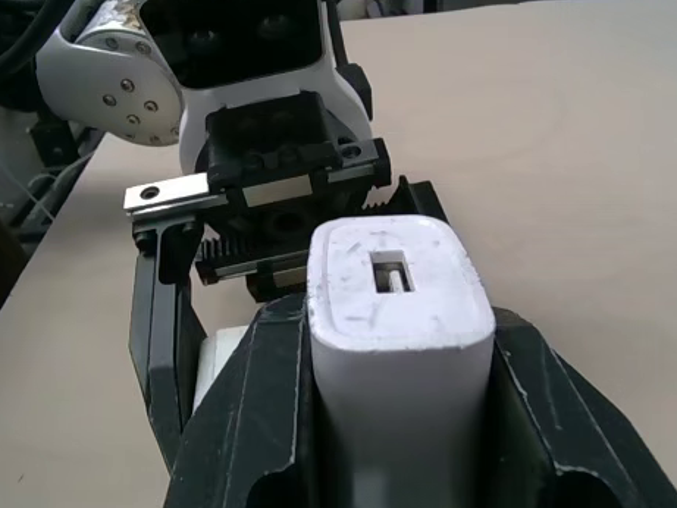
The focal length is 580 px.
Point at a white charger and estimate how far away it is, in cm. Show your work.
Pixel: (400, 316)
Endpoints: (325, 406), (482, 403)
Span in the image = √((482 − 325)² + (406 − 403)²) = 157 px
Real span ≈ 1.9 cm
Depth = focal length × real span / span in the image = 580 × 1.9 / 157 = 7.0 cm
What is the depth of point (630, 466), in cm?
6.1
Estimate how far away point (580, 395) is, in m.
0.067
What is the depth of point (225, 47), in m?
0.141
